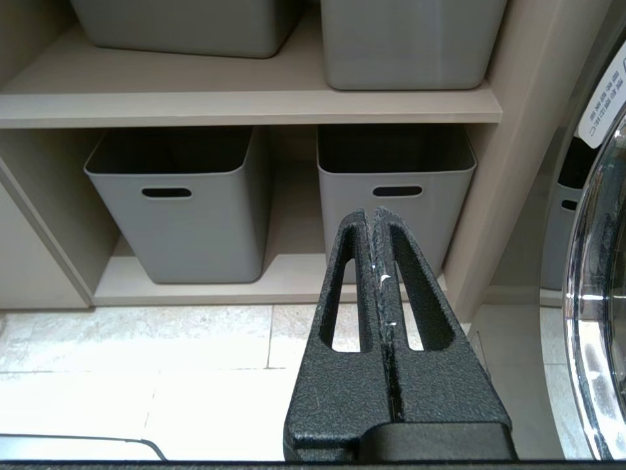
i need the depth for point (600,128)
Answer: 13.9 inches.
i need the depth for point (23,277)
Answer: 32.0 inches.
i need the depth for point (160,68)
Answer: 27.1 inches.
